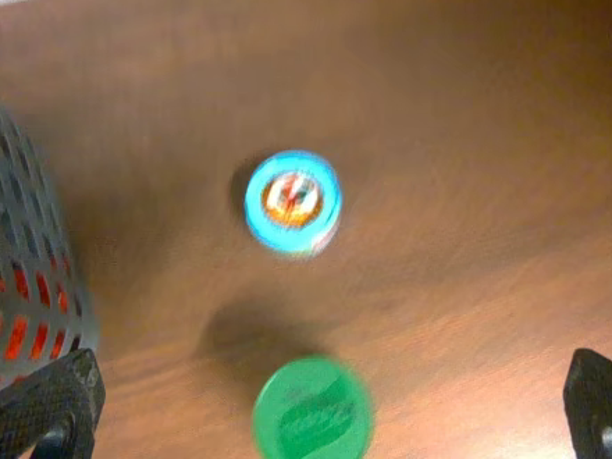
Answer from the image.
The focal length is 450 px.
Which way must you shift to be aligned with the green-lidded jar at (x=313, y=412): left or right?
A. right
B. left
B
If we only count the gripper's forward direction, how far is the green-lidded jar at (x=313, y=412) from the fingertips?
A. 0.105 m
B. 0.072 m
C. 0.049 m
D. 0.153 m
A
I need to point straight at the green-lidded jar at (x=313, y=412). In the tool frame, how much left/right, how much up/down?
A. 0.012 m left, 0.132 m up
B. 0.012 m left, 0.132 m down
B
